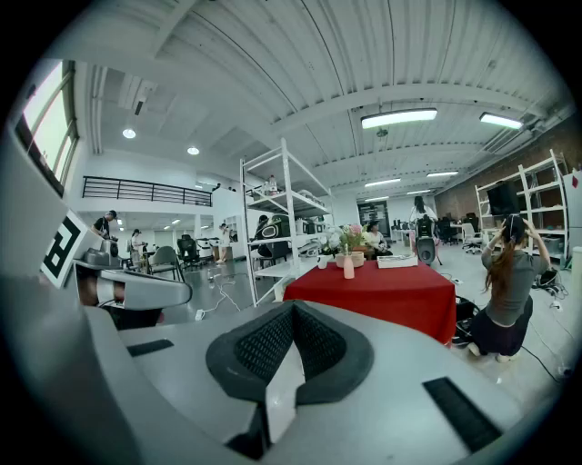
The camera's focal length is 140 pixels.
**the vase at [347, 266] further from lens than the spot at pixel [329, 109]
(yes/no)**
no

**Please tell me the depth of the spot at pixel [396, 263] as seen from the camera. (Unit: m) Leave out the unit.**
0.762

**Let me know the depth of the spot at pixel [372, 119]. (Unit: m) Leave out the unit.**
1.470

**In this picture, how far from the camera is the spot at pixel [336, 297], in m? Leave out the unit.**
0.614

